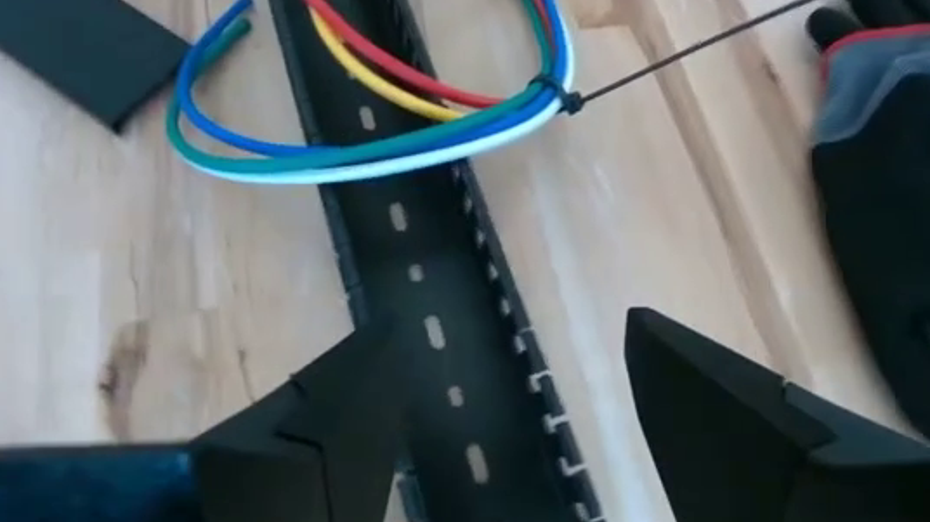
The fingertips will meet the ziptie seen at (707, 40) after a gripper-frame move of 10.2 cm to the right, 5.3 cm up and 19.6 cm forward.
